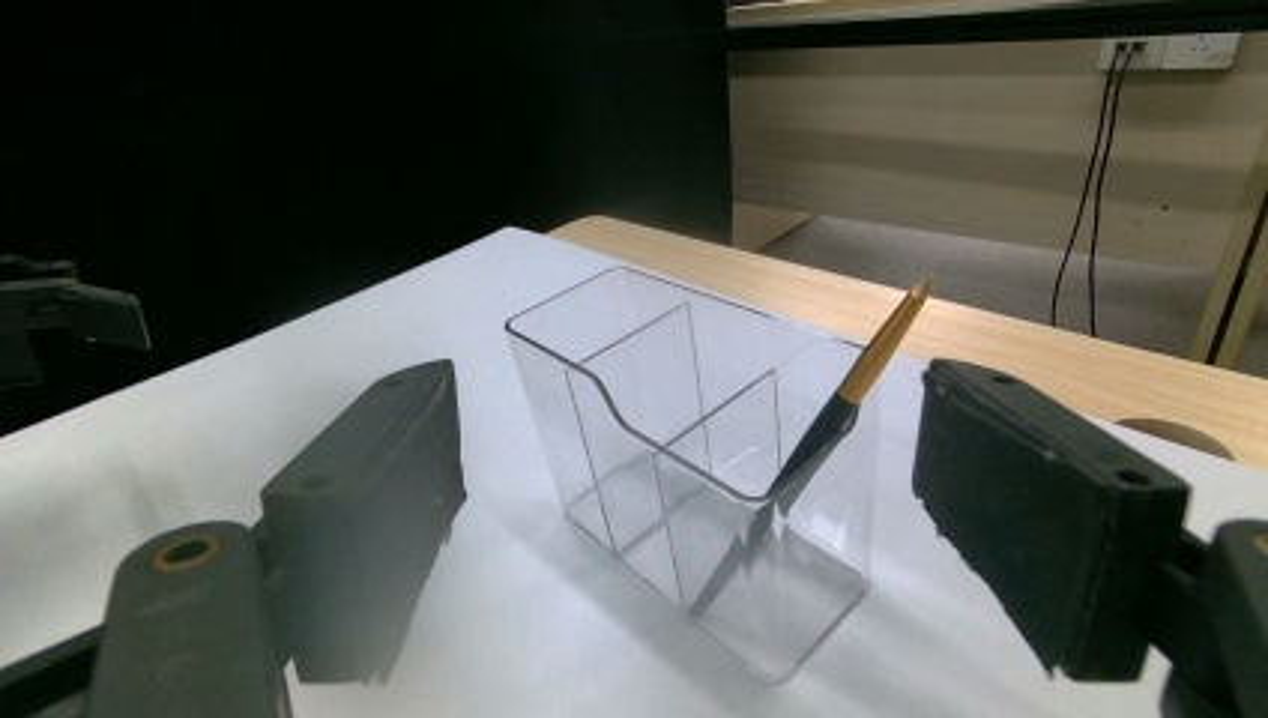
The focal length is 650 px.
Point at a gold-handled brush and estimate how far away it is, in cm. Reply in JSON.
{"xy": [838, 414], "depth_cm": 18.3}
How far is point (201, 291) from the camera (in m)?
0.884
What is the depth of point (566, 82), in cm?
118.0
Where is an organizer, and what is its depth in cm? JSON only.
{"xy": [680, 384], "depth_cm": 26.6}
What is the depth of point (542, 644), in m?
0.242
